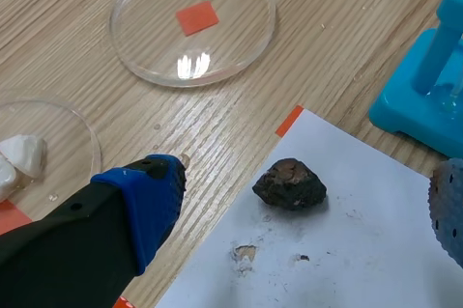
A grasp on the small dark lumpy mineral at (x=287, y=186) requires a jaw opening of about 2 centimetres.
